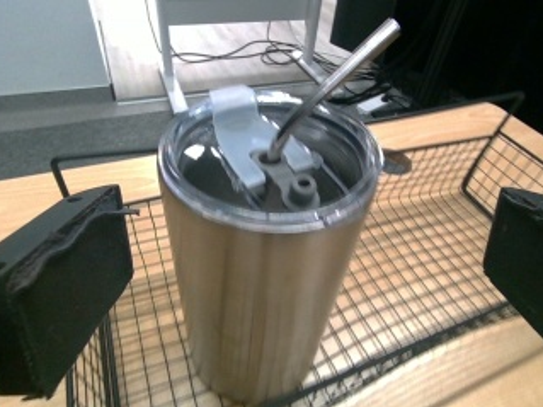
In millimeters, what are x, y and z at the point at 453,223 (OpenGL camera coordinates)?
(187, -21, -372)

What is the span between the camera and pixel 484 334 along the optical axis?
287 mm

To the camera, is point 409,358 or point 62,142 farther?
point 62,142

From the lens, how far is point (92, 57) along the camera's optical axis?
142.8 centimetres

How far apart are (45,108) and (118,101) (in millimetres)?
273

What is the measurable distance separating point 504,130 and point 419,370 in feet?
1.340

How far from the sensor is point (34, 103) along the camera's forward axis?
4.791 ft

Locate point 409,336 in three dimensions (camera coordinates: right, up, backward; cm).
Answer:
(10.8, -10.4, -28.3)

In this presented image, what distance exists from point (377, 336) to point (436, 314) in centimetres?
5.7

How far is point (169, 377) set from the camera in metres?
0.253

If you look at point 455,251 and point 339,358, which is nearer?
point 339,358

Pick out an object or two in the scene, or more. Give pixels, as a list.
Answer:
- steel tumbler (269, 263)
- clear lid (269, 157)
- bent metal straw (332, 80)

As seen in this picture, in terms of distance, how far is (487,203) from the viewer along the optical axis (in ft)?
1.296

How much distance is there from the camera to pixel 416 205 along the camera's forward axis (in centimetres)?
38.7

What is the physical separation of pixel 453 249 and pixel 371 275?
0.306 feet

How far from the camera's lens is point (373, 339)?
27.9 cm

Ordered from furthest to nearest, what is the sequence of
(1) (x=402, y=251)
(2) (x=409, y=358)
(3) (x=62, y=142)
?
(3) (x=62, y=142) → (1) (x=402, y=251) → (2) (x=409, y=358)

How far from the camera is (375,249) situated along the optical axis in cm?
34.0
